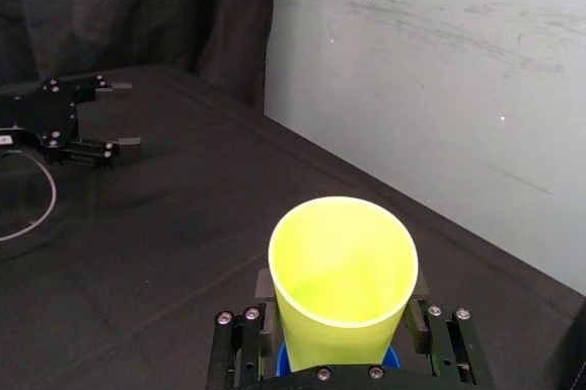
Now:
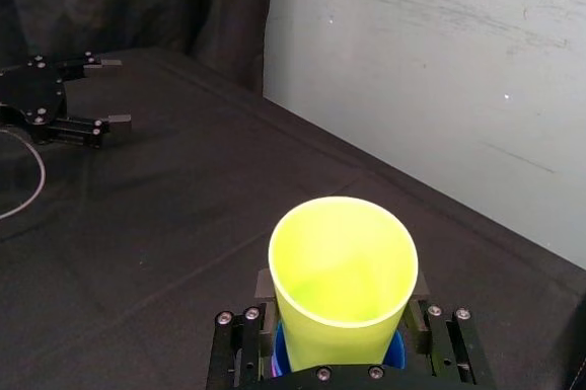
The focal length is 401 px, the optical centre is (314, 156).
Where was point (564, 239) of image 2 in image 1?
[559, 258]
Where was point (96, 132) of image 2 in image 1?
[107, 154]
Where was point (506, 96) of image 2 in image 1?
[502, 118]
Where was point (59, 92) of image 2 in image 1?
[72, 116]
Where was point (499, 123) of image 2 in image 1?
[495, 143]
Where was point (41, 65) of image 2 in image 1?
[55, 89]
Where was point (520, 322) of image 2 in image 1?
[514, 343]
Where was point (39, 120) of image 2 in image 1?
[53, 143]
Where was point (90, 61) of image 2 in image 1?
[101, 84]
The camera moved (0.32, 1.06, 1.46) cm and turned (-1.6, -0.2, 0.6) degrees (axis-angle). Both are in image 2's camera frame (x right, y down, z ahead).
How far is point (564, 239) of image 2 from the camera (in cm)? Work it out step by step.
Same point in image 1: (559, 258)
Lens distortion: small
Without the rotation = (559, 258) rotated by (1.6, 0.2, -0.6) degrees = (560, 244)
Parallax in y = 244 - 239 = 5 px, too small to triangulate
Depth ≈ 62.6 cm
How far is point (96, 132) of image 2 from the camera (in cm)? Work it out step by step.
Same point in image 1: (107, 154)
Lens distortion: small
Without the rotation = (107, 154) rotated by (1.6, 0.2, -0.6) degrees = (109, 145)
Parallax in x = 109 - 96 = 13 px
Pixels from centre = 109 - 314 = -205 px
Depth = (focal length * move right - pixels from centre * move ahead) / parallax = (401 * 0.32 - (-205) * 1.46) / 13 = (128.32 - (-299.3)) / 13 = 427.62 / 13 = 32.9 cm
